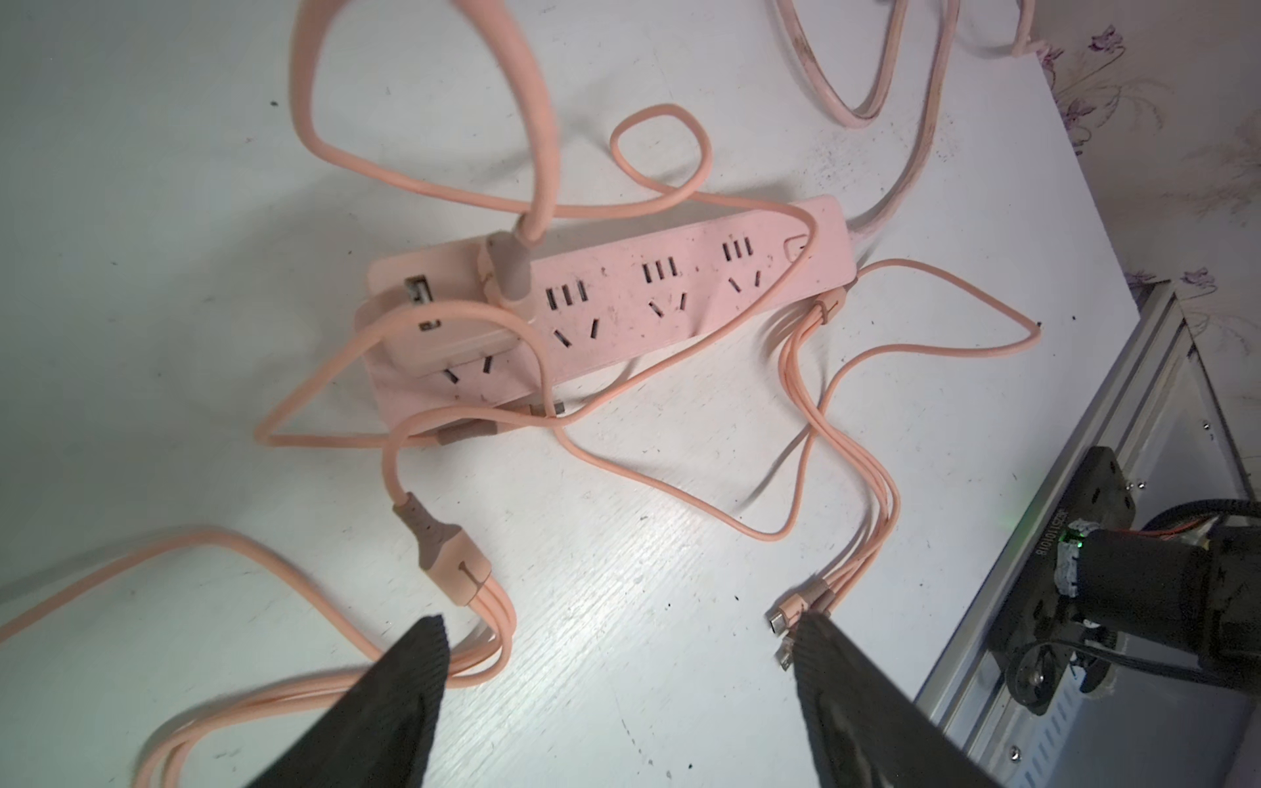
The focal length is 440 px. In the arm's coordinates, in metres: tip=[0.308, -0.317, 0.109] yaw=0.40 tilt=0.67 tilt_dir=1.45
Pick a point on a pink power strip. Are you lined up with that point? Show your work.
Pink power strip: pixel (628, 297)
Going straight down, the gripper lands at: (536, 540)
Gap right in the image ≈ 0.029 m
Gap up in the image ≈ 0.093 m
Image right, in the arm's axes = (cos(yaw), sin(yaw)) = (cos(0.40), sin(0.40)) = (0.921, 0.389)
Image up, in the arm's axes = (-sin(yaw), cos(yaw)) = (-0.389, 0.921)
Move = gap right · image right + gap up · image up = 0.029 · (0.921, 0.389) + 0.093 · (-0.389, 0.921) = (-0.009, 0.097) m
Goal = tip + move = (0.308, -0.317) + (-0.009, 0.097) = (0.299, -0.220) m
Distance to move = √((-0.009)² + 0.097²) = 0.097 m
Lined up (within 0.02 m)? 0.097 ≥ 0.02, so no
